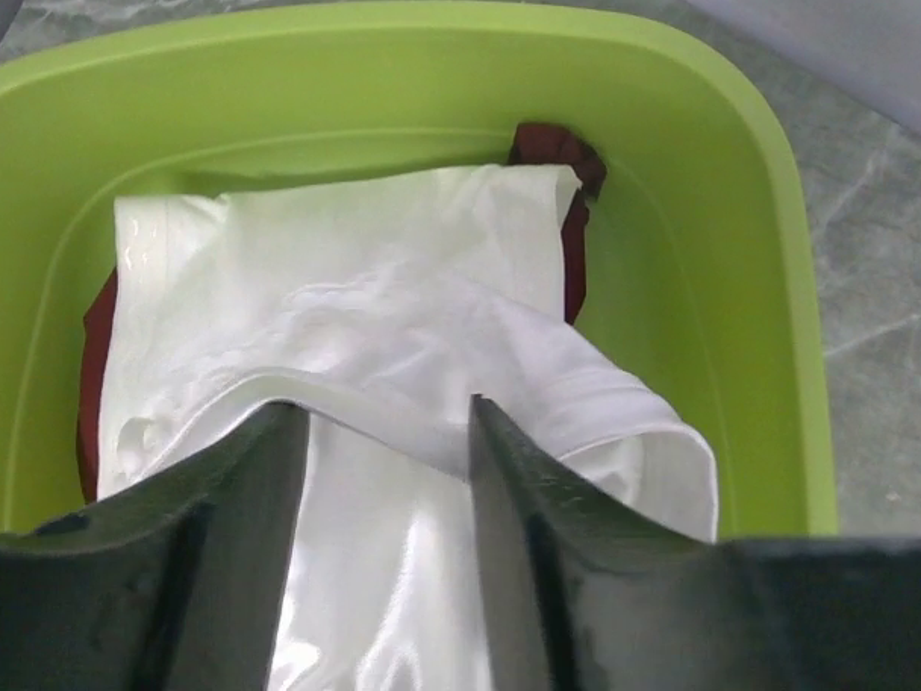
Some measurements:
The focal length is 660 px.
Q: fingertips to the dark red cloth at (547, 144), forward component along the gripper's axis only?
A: About 0.12 meters, forward only.
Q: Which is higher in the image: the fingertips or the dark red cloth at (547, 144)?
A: The dark red cloth at (547, 144) is higher in the image.
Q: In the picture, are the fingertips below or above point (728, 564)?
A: In the picture, the fingertips are above point (728, 564).
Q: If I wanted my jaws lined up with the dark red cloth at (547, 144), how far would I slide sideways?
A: Probably 0.05 meters to the right.
